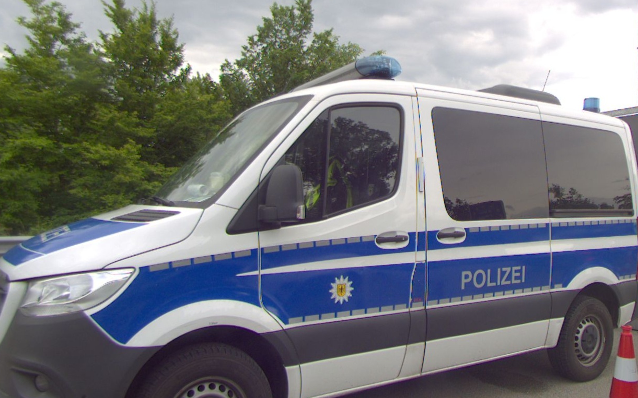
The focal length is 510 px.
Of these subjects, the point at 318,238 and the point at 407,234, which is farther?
the point at 407,234

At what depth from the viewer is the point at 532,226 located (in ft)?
12.6

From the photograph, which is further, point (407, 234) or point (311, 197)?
point (311, 197)

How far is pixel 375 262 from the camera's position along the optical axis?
317cm

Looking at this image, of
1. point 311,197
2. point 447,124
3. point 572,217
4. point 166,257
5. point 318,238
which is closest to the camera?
point 166,257

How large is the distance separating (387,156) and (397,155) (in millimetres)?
362

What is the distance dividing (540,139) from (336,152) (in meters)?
1.72

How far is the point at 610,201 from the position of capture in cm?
438

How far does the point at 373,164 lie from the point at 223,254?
1.37 metres

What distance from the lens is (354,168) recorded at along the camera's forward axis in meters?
4.13

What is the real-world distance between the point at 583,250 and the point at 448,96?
1.83 metres

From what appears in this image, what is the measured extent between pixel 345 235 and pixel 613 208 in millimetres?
2833

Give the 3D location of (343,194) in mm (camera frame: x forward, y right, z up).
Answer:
(4455, 219, 38)

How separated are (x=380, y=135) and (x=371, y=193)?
503 mm

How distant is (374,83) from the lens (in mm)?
3364

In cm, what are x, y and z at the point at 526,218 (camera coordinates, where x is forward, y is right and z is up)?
(382, 160, -15)

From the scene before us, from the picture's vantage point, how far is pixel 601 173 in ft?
14.2

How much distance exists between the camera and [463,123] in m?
3.54

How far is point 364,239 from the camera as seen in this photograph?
3233 millimetres

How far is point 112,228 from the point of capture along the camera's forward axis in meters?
2.73

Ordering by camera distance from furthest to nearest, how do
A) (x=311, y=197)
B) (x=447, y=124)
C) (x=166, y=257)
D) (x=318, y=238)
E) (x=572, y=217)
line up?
(x=311, y=197)
(x=572, y=217)
(x=447, y=124)
(x=318, y=238)
(x=166, y=257)

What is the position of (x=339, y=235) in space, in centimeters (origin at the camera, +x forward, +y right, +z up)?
(312, 13, -21)

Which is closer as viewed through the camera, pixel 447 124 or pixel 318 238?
pixel 318 238
